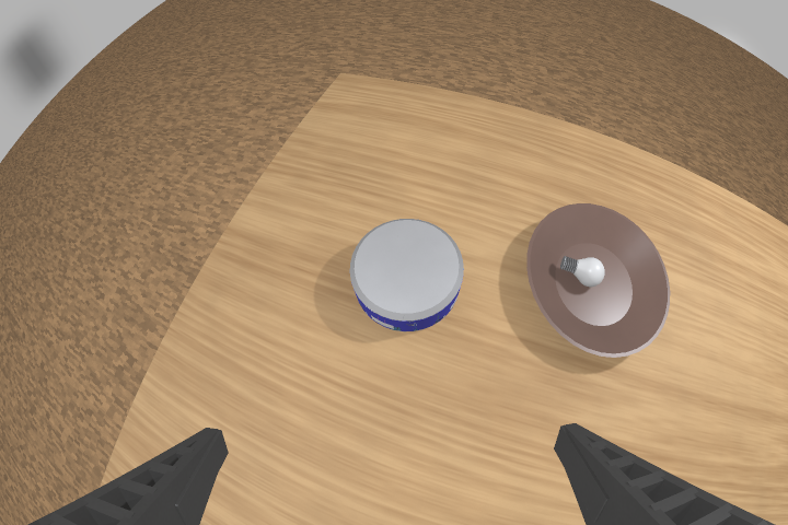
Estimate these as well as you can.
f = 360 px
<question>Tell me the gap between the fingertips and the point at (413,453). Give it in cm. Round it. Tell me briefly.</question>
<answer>17 centimeters from the fingertips.</answer>
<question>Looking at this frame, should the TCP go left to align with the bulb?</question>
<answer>no</answer>
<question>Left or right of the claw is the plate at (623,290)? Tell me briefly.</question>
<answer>The answer is right.</answer>
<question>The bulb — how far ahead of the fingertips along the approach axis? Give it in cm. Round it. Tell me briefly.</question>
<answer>Estimated 18 centimeters.</answer>
